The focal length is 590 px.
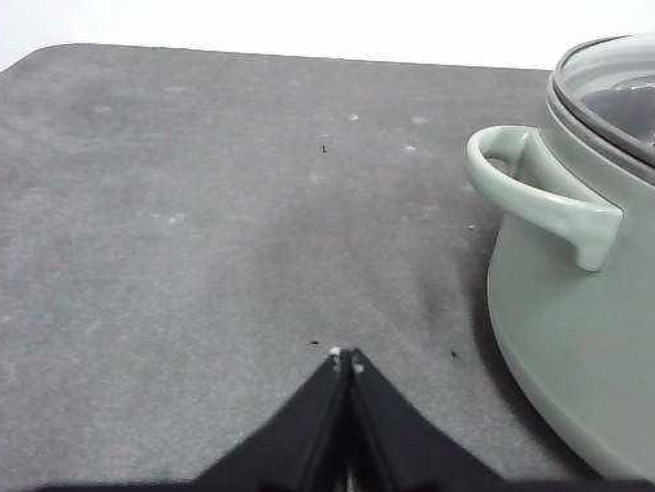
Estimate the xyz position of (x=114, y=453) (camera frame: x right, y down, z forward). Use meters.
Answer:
(-0.087, 0.085, 0.246)

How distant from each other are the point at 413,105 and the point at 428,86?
70 mm

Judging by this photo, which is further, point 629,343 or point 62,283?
point 62,283

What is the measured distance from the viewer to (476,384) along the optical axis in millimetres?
284

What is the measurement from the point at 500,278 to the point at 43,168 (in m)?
0.353

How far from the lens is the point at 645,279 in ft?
0.605

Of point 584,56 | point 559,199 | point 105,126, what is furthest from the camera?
point 105,126

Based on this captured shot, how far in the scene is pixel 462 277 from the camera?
35.9 cm

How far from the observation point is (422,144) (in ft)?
1.719

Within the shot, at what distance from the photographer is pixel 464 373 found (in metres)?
0.291

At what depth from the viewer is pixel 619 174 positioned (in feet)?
0.620

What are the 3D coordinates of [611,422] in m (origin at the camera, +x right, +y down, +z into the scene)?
(0.101, 0.063, 0.207)

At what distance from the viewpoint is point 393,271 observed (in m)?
0.360

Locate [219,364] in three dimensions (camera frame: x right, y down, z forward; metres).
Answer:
(-0.053, 0.058, 0.290)

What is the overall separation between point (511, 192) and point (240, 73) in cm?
52.6

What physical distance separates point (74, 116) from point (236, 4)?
0.865 ft

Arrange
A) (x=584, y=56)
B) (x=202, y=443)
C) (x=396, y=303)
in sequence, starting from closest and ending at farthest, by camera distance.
(x=202, y=443) → (x=584, y=56) → (x=396, y=303)

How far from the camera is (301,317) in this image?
321 mm

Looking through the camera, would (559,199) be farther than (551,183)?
No

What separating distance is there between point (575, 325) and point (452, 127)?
0.374m

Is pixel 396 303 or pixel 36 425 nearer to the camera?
pixel 36 425

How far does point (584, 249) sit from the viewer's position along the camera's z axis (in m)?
0.193

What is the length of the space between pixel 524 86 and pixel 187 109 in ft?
1.249
